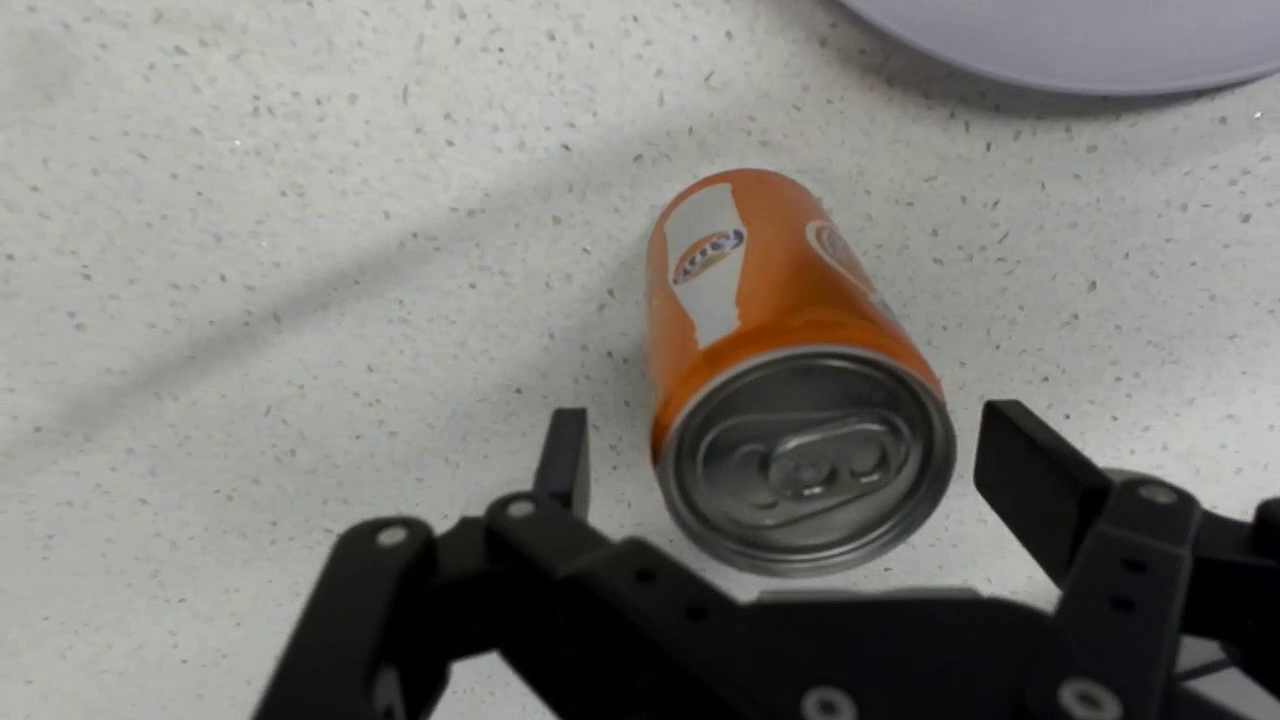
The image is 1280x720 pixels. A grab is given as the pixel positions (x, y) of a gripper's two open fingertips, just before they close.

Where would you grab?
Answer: [[615, 434], [958, 333]]

